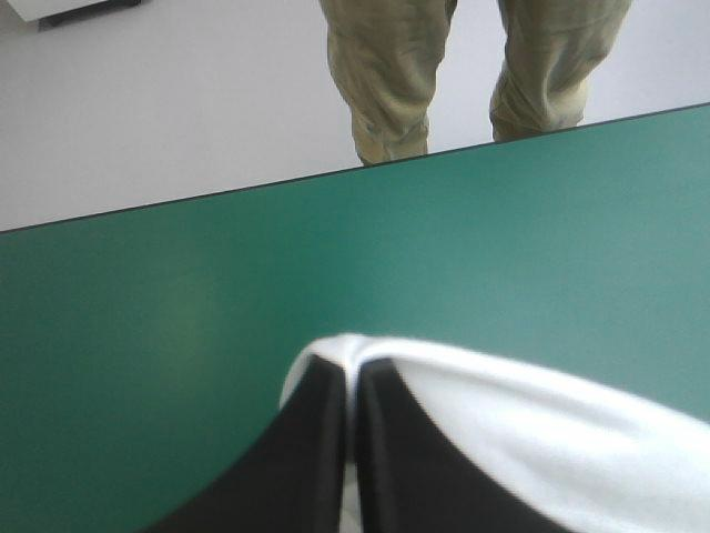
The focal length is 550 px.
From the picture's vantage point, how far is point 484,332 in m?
0.277

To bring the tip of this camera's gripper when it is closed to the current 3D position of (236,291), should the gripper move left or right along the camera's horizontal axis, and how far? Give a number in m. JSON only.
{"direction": "left", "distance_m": 0.066}

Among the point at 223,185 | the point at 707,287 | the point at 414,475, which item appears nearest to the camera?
the point at 414,475

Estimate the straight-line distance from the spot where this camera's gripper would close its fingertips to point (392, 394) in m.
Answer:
0.028

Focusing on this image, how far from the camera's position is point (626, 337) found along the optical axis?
265 millimetres

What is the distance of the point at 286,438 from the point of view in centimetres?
8.0

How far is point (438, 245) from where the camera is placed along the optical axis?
0.305 m

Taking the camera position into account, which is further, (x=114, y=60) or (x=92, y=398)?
(x=114, y=60)

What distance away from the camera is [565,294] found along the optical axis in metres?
0.280

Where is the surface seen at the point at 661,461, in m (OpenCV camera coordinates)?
(0.133, 0.095, 0.237)

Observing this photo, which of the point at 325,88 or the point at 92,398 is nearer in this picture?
the point at 92,398

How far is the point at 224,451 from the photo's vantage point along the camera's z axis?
0.271 meters

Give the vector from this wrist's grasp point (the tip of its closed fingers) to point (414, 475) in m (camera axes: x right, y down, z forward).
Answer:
(0.007, -0.001, -0.050)

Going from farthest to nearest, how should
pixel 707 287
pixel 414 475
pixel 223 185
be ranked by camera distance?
pixel 223 185
pixel 707 287
pixel 414 475

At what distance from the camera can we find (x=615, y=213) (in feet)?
0.973

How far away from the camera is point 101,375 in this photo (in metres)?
0.301

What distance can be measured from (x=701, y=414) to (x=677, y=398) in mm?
11

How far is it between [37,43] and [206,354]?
5.994ft

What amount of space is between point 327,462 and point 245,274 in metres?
0.250

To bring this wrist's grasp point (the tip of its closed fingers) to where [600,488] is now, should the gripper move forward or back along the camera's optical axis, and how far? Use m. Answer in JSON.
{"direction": "forward", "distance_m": 0.116}

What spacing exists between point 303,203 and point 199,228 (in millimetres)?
66

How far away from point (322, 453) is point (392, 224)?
245 millimetres

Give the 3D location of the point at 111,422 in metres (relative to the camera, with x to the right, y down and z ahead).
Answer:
(-0.124, 0.095, 0.288)

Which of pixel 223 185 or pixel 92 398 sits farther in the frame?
pixel 223 185

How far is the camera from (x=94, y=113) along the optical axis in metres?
1.550

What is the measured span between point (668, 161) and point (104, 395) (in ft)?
1.088

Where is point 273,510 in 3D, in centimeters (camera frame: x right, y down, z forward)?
(-0.9, 3.0, 6.2)
